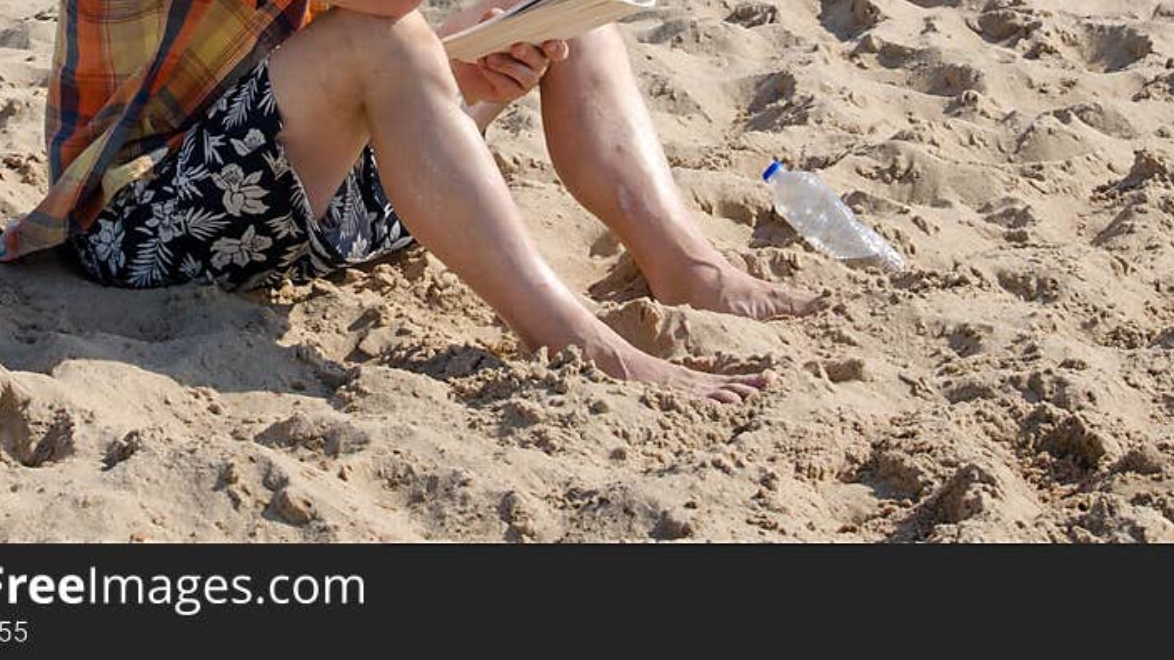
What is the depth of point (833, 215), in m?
4.207
